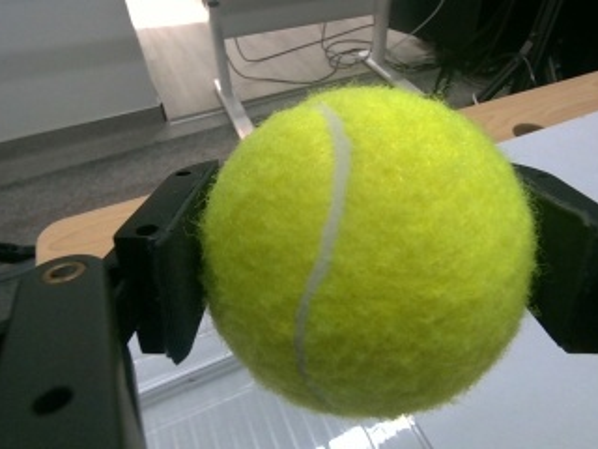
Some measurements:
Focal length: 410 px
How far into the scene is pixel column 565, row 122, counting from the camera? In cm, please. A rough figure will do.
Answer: About 46 cm.
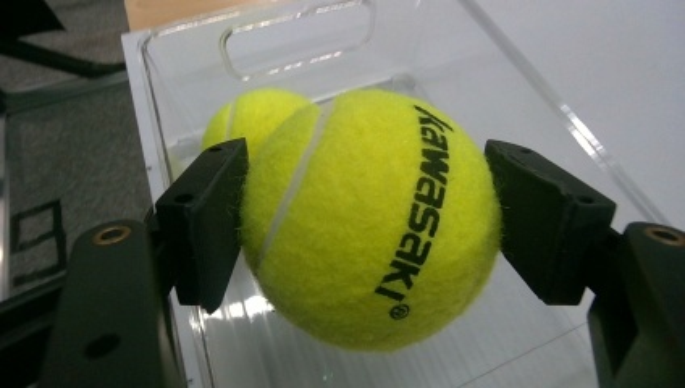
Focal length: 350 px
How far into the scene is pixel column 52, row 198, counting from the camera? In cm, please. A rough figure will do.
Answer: About 93 cm.
